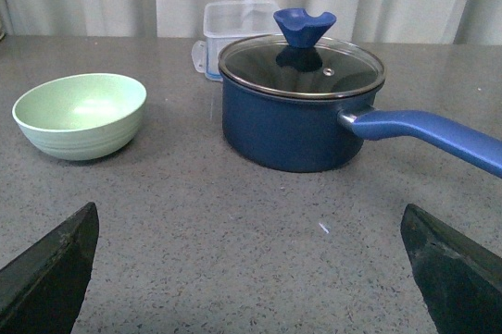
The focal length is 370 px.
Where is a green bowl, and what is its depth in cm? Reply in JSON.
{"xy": [77, 117], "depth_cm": 44.0}
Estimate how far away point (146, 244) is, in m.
0.29
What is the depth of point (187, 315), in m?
0.24
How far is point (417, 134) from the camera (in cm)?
27.1
